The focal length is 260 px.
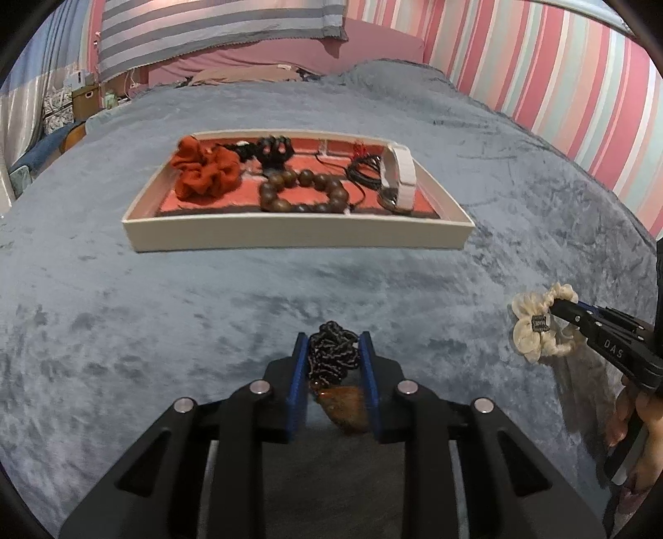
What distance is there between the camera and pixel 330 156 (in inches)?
14.43

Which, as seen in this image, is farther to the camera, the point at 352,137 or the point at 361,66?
the point at 361,66

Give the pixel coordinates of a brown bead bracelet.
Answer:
(304, 191)

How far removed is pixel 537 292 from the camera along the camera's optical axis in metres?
0.226

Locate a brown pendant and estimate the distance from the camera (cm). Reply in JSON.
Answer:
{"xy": [346, 408], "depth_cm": 11.1}

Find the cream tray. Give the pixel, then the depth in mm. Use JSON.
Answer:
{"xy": [298, 238], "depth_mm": 201}

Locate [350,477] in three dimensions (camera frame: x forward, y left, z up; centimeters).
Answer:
(9.8, -0.9, -10.4)

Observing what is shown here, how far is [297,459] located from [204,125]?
1.945ft

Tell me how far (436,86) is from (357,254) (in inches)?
59.55

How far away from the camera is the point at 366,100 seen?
35.35 inches

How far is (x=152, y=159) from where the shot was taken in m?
0.309

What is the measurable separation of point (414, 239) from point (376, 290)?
70 mm

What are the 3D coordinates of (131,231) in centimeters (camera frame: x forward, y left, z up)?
(16.2, 16.6, 3.3)

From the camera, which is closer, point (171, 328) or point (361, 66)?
point (171, 328)

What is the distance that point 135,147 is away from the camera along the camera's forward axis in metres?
0.343

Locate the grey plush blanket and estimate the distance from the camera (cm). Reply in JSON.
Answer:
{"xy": [165, 311], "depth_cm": 14.7}

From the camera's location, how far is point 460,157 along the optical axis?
0.507 metres

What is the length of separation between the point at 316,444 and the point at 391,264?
0.500 ft

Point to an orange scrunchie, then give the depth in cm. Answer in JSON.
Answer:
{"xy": [205, 172], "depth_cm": 22.0}

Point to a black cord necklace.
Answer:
(331,353)

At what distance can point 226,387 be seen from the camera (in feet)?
0.405

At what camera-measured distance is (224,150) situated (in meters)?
0.252

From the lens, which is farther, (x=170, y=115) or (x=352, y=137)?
(x=170, y=115)
